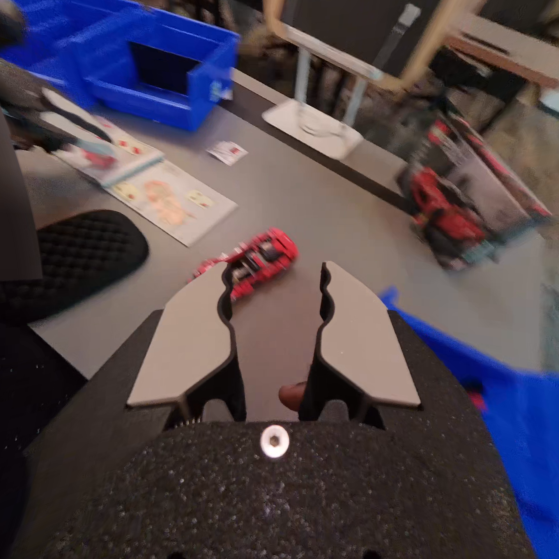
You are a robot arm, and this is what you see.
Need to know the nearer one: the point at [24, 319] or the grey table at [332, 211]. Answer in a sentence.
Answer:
The point at [24, 319] and the grey table at [332, 211] differ in depth, and the closer of them is the point at [24, 319].
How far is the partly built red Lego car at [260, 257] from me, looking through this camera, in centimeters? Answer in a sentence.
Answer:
In camera coordinates, the partly built red Lego car at [260, 257] has a depth of 36.8 cm.
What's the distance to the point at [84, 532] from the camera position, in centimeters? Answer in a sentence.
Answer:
The estimated depth of the point at [84, 532] from the camera is 3.8 cm.
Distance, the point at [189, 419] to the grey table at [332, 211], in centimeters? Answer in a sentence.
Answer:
distance from the point at [189, 419] to the grey table at [332, 211] is roughly 45.9 cm
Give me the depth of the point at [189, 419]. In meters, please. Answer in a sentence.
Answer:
Seen from the camera, the point at [189, 419] lies at a depth of 0.066 m.
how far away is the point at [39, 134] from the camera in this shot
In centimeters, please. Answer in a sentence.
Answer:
The point at [39, 134] lies at roughly 32.0 cm from the camera.
